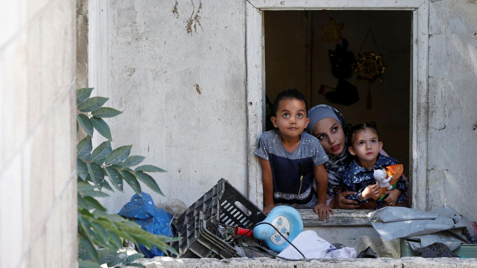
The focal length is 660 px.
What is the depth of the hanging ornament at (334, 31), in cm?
896.1
